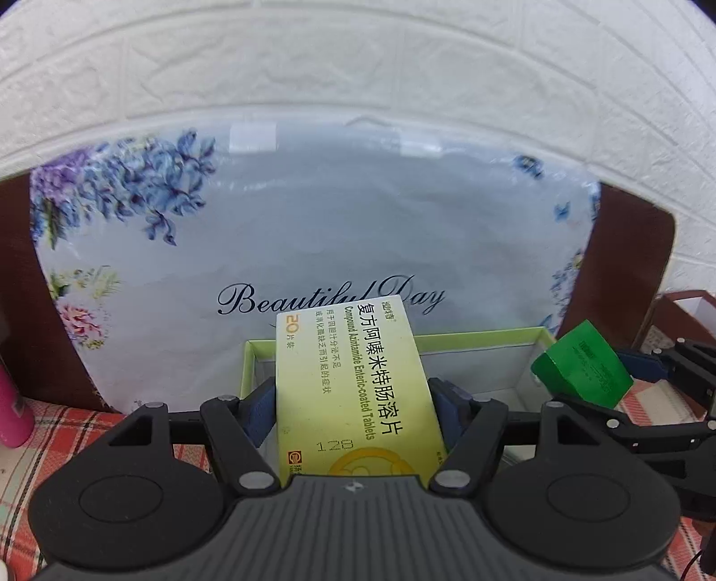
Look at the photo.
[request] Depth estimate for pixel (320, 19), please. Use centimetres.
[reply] Close to 15.8 cm.
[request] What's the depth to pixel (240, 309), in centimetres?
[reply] Roughly 23.5 cm.
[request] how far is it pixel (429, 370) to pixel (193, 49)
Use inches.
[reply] That's roughly 12.5 in.
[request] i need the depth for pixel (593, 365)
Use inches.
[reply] Its depth is about 6.7 in.
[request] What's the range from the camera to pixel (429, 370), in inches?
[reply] About 11.4 in.
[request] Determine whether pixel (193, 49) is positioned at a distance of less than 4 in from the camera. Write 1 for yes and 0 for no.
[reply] 0
